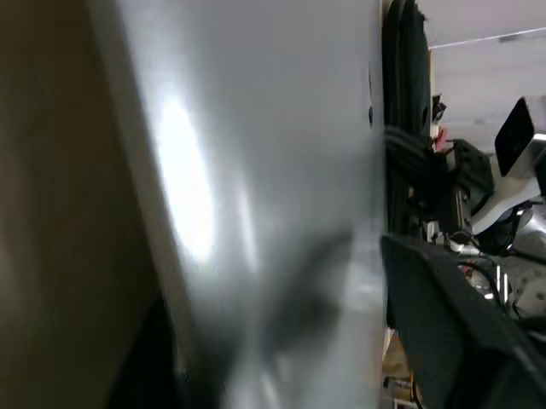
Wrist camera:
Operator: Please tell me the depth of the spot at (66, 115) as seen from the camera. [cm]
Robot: 9.2cm.
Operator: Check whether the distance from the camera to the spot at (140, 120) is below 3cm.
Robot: Nope.
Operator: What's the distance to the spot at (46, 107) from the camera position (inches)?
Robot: 3.4in.
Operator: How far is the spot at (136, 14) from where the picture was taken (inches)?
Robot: 2.6in.
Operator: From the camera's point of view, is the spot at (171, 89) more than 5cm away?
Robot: Yep.
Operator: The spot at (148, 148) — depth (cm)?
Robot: 7.2cm.
